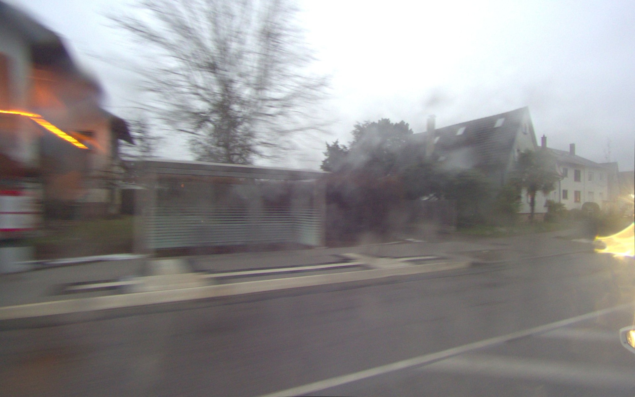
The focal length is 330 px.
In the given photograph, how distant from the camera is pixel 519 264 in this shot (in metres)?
8.97

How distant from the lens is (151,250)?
9.52 metres

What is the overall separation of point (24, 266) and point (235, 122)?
6783mm

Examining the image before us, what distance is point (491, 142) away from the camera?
87.9 ft

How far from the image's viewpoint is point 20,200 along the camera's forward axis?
6316mm

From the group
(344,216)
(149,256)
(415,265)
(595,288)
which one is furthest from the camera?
(344,216)

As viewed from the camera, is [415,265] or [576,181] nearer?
[415,265]

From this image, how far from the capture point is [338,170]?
1382 cm

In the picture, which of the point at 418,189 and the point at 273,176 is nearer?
the point at 273,176

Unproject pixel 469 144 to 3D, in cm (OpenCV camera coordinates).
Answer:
(1083, -392, 2364)

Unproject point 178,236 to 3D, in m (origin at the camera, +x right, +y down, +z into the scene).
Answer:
(-3.97, 0.95, 9.16)

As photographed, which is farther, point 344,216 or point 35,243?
point 344,216

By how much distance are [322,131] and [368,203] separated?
4496mm

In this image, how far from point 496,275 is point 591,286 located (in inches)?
67.0

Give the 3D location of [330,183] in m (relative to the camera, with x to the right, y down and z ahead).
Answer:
(0.44, -0.67, 13.09)

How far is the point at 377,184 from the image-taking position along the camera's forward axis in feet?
47.8

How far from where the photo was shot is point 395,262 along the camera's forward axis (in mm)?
8348

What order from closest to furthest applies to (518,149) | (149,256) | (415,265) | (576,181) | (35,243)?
(415,265) → (149,256) → (35,243) → (518,149) → (576,181)

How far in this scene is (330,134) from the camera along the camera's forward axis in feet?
44.5

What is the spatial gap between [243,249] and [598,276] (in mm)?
9371

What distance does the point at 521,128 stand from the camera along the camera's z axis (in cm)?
2730

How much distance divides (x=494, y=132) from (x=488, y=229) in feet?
41.4

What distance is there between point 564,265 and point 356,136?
43.1 metres
